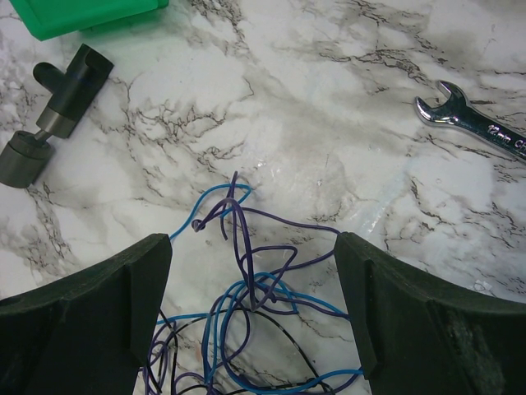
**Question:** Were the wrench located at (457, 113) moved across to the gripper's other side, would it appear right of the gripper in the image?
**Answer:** no

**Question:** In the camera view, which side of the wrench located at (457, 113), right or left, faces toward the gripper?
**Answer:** left

